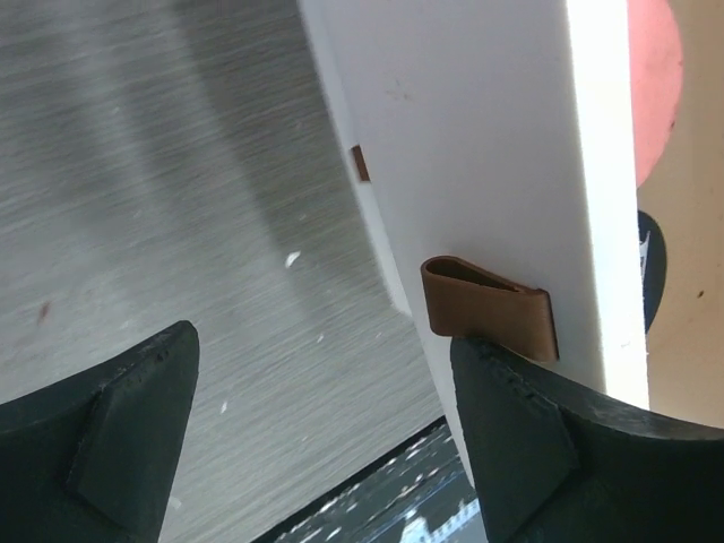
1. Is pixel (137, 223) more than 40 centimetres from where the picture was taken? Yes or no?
No.
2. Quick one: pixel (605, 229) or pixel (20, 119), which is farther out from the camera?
pixel (20, 119)
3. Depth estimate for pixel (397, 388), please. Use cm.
39.2
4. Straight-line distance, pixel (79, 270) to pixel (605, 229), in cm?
24.6
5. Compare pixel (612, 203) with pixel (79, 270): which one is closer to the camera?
pixel (612, 203)
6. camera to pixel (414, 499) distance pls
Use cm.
43.4
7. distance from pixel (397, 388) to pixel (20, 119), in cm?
30.5
